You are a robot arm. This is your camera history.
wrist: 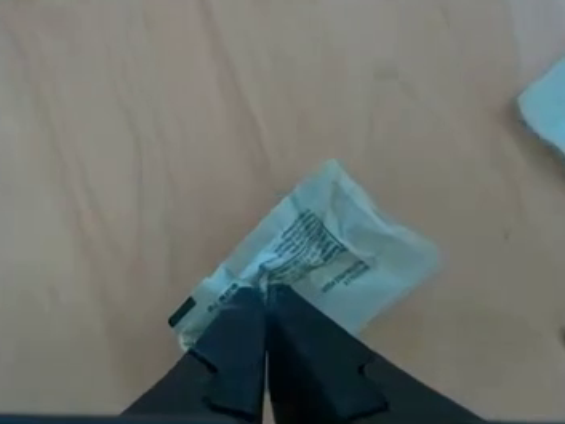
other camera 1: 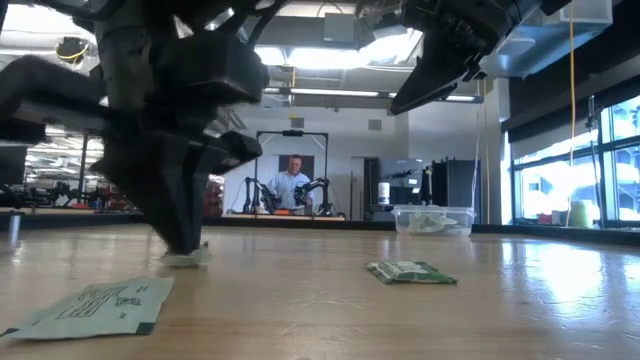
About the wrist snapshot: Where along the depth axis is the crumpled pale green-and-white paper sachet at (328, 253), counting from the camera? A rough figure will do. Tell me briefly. Roughly 0.11 m from the viewpoint.
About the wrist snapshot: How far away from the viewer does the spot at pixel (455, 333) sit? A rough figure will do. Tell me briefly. 0.12 m.
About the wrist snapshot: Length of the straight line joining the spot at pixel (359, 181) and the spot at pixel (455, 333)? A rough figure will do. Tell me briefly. Estimated: 0.04 m.
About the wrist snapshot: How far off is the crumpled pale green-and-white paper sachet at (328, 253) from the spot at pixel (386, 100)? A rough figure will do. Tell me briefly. Just about 0.04 m.
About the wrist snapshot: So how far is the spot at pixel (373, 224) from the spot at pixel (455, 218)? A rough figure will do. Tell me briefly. Estimated: 0.02 m.
